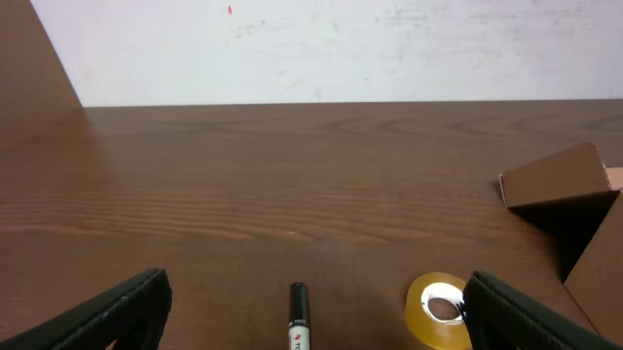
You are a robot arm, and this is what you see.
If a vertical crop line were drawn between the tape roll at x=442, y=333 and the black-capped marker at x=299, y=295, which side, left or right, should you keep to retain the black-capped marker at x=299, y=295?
left

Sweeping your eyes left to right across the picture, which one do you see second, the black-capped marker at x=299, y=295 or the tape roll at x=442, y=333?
the tape roll

